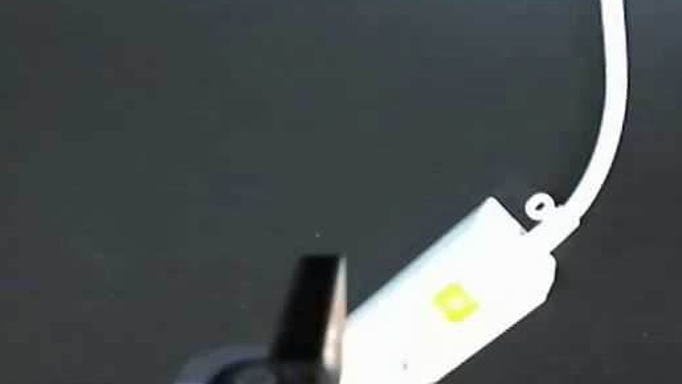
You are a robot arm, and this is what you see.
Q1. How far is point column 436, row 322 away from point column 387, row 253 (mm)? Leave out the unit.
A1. 51

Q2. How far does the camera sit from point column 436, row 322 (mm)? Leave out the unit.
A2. 485

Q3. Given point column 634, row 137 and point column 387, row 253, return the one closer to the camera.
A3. point column 634, row 137

